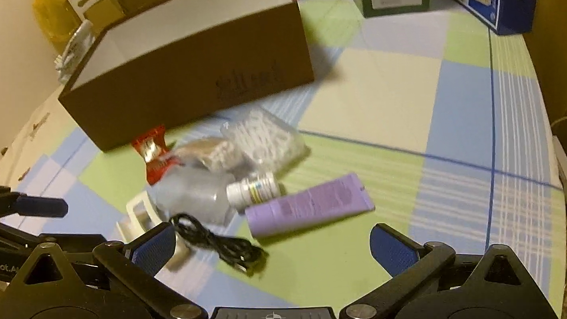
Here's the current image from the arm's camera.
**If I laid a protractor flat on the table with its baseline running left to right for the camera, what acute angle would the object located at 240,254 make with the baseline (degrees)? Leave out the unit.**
27

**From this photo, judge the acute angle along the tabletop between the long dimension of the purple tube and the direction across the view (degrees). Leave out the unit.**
16

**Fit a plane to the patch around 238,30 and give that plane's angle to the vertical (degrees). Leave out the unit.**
1

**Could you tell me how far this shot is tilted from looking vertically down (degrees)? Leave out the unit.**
40

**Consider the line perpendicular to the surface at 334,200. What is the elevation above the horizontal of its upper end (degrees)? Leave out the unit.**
73

